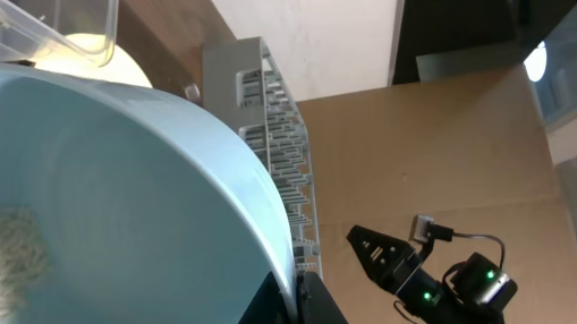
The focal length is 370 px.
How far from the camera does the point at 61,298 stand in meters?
0.126

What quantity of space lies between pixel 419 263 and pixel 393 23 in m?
0.563

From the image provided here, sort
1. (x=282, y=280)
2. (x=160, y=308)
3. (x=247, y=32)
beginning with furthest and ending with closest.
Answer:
(x=247, y=32) > (x=160, y=308) > (x=282, y=280)

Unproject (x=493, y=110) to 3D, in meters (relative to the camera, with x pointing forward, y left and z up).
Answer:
(1.089, -0.612, 0.154)

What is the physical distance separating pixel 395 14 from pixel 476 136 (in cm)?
49.8

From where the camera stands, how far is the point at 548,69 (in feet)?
7.982

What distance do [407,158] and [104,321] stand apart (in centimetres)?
107.1

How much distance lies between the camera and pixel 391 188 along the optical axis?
1.105m

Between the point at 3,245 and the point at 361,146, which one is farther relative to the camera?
the point at 361,146

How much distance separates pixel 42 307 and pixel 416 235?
53.3cm

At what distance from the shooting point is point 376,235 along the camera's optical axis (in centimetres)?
51.5

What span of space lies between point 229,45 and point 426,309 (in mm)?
496

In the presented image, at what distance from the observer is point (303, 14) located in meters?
0.760

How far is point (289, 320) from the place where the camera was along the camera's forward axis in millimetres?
73

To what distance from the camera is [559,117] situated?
230.1cm

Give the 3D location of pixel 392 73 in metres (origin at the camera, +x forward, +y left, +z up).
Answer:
(1.070, -0.304, 0.259)

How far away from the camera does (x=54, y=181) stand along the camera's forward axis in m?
0.118

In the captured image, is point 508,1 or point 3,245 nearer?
point 3,245

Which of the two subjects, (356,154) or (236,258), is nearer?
(236,258)

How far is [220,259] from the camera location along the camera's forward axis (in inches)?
4.98

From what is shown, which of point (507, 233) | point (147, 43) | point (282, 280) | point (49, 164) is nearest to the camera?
point (282, 280)

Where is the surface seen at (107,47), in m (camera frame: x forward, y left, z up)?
(0.197, 0.097, 0.062)

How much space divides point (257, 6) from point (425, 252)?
0.542 metres
